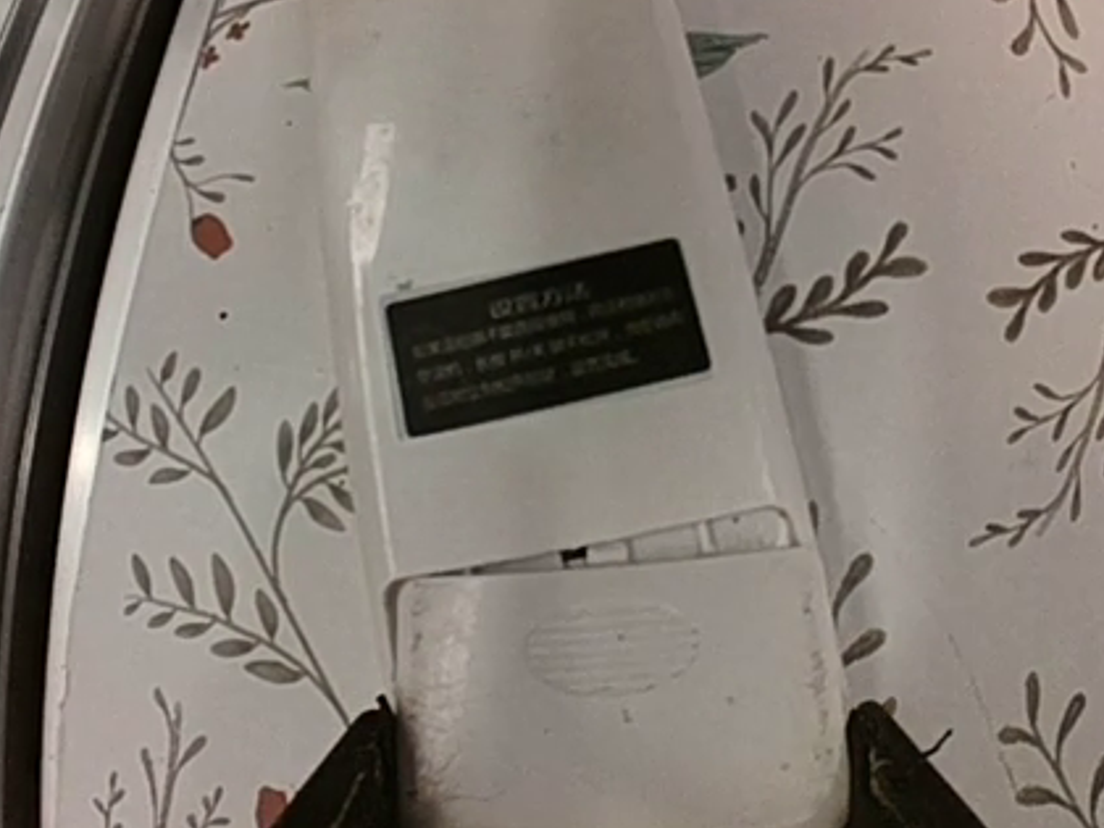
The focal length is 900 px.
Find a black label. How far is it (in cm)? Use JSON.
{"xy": [598, 324], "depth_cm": 10.6}
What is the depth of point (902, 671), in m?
0.109
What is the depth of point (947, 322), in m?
0.124
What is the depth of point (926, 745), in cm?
10.6
